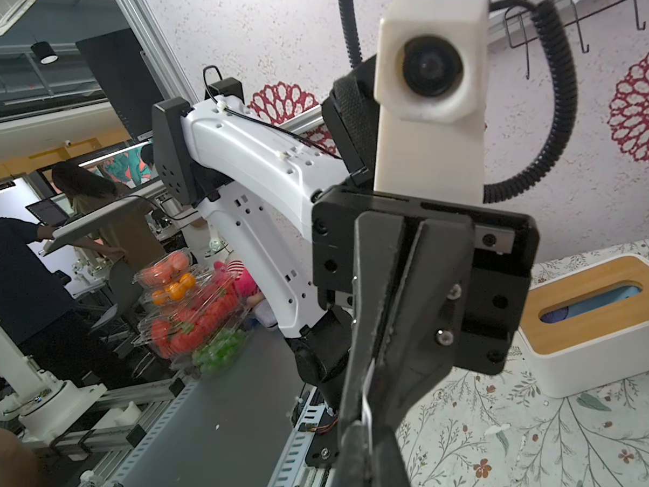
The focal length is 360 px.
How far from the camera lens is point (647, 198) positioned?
55.4cm

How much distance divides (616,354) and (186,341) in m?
0.75

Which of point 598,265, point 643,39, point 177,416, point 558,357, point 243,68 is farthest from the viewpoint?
point 177,416

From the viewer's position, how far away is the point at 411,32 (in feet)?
0.41

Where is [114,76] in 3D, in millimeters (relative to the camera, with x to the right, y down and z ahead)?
(-454, -342, 862)

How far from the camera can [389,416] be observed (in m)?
0.10

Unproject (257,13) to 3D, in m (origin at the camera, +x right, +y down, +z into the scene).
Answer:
(-0.113, -0.382, 0.665)

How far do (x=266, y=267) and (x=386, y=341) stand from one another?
34.6 centimetres

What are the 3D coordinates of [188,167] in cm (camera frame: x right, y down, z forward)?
(-14.2, -7.6, 41.1)

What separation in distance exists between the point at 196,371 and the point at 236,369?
4.02 inches

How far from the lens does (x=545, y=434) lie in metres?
0.36

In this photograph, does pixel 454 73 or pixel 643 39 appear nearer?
pixel 454 73

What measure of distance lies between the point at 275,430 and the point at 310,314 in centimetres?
23.2

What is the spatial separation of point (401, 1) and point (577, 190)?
628 millimetres

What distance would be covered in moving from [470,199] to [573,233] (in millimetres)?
627

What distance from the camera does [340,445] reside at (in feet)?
0.29

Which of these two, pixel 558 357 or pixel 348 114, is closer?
pixel 348 114

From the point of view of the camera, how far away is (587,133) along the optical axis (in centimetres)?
54.8

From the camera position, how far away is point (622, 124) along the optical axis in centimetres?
52.5

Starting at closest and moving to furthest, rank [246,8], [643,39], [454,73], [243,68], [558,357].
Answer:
1. [454,73]
2. [558,357]
3. [643,39]
4. [246,8]
5. [243,68]

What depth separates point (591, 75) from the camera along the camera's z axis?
1.685 ft

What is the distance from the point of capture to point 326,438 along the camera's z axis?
50.3cm

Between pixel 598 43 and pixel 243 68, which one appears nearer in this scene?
pixel 598 43
